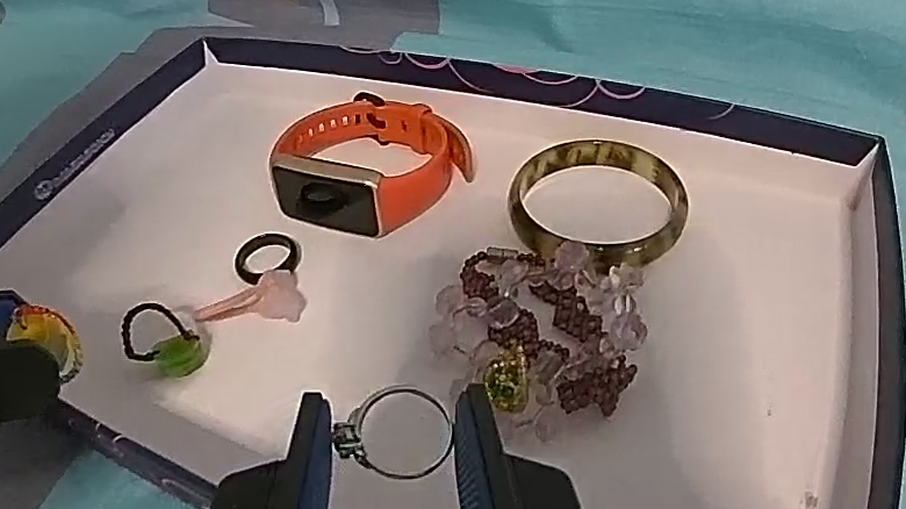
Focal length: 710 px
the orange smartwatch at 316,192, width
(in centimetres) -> approximately 7.0 cm
